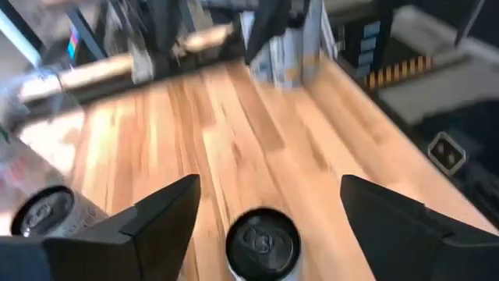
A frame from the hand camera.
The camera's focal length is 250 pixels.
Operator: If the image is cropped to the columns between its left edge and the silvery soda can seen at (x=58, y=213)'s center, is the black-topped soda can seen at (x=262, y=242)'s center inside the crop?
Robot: no
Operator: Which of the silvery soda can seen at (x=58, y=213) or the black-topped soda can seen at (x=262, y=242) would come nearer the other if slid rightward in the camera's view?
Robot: the silvery soda can
